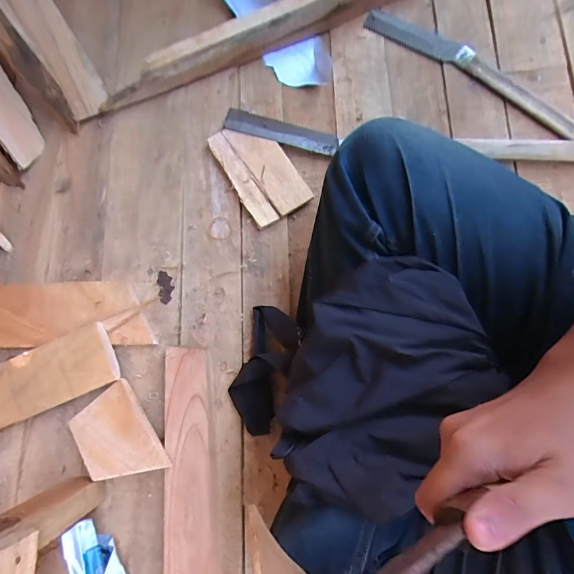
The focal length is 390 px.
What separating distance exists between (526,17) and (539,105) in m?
0.182

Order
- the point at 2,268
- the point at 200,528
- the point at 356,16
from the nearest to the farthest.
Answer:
the point at 200,528 < the point at 2,268 < the point at 356,16

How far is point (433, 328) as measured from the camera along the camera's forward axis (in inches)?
14.62

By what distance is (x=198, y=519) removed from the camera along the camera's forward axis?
0.484 m

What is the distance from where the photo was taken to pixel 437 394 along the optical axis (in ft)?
1.136

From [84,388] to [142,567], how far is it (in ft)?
0.794

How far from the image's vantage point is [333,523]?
0.320 m

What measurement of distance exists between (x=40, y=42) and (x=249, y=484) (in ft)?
2.313

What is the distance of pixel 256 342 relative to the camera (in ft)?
1.824

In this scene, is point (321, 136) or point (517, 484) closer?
point (517, 484)

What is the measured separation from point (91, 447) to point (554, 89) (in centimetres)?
87.9

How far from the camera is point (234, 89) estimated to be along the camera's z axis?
682 millimetres

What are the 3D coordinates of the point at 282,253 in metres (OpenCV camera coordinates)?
(-0.007, -0.052, 0.596)

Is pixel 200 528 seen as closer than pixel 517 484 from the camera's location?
No

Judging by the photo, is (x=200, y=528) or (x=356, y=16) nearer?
(x=200, y=528)

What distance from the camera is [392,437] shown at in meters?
0.341

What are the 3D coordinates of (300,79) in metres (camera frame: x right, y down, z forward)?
(0.024, -0.364, 0.678)

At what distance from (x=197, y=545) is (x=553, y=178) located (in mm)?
720

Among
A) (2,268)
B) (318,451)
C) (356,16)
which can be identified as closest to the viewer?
(318,451)

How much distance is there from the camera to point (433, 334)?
0.369m

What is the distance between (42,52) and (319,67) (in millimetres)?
439

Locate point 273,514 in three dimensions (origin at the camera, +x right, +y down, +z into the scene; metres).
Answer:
(-0.018, 0.298, 0.508)

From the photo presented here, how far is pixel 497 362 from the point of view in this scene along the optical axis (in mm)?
368
